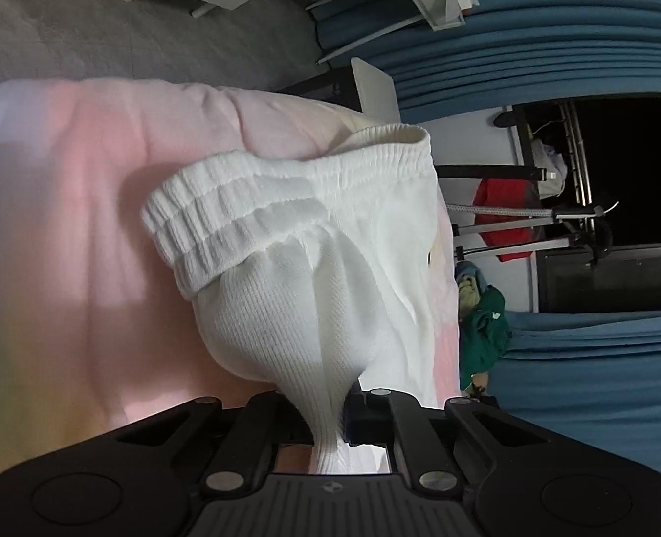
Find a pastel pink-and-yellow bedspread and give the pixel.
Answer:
(60, 201)

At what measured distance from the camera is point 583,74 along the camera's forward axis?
1328 mm

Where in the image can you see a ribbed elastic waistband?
(212, 220)

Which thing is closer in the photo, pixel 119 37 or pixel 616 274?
pixel 119 37

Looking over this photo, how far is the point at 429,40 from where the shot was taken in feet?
5.175

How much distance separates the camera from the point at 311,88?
114.0 centimetres

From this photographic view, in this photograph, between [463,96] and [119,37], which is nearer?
[119,37]

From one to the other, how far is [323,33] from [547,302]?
200.9 cm

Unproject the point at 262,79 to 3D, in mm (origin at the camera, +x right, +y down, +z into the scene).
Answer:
(-269, -755, 1312)

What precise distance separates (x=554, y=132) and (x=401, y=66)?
1.113 metres

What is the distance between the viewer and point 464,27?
148.0 cm

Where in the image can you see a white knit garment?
(291, 259)

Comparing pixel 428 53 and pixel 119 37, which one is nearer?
pixel 119 37

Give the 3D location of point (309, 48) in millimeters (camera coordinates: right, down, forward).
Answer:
(-110, -1148, 1665)

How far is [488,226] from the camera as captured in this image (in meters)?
1.426

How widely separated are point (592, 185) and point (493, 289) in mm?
932

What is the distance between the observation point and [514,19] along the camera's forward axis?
1.360 meters

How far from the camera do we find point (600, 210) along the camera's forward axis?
1103 millimetres

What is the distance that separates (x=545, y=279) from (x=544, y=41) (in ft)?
4.404

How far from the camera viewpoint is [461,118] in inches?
68.77
